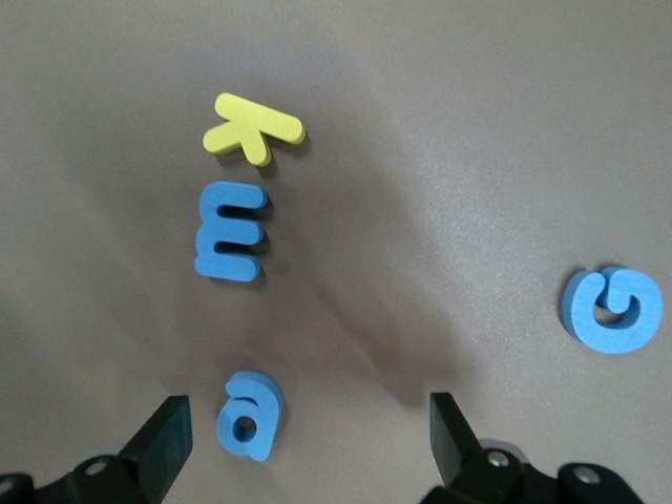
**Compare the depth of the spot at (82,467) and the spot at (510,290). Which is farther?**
spot at (510,290)

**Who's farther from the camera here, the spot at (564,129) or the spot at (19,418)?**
spot at (19,418)

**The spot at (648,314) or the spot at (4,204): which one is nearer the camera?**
spot at (648,314)

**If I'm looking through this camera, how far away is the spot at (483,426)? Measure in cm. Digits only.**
16.0

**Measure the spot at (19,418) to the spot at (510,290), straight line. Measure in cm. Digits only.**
21.4

